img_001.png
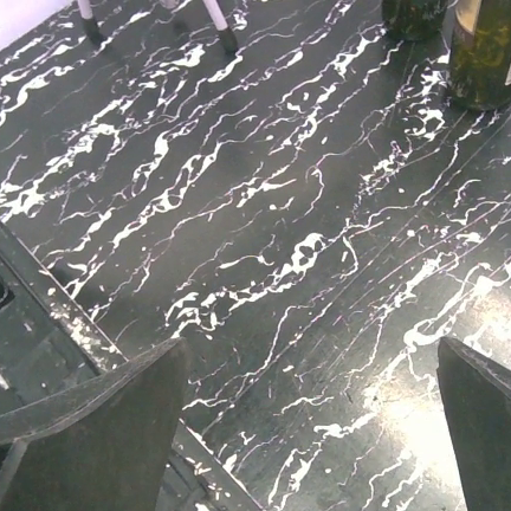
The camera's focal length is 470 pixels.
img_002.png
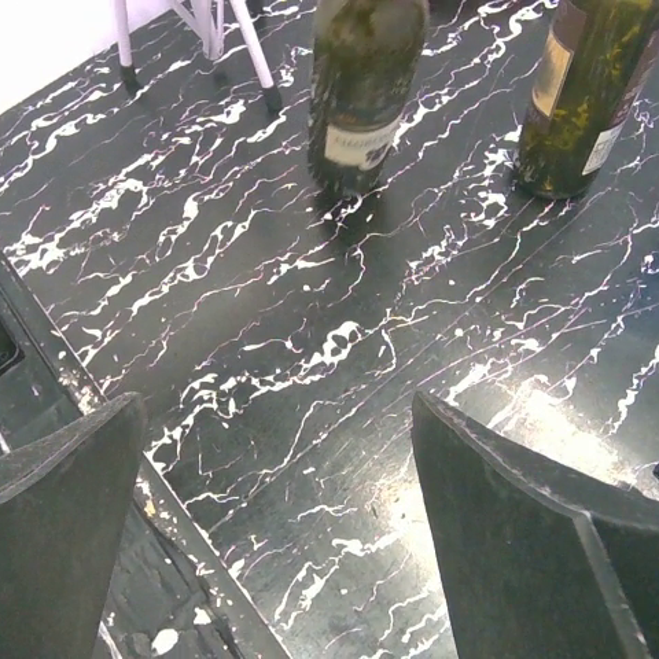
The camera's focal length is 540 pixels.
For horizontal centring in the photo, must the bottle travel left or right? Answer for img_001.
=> left
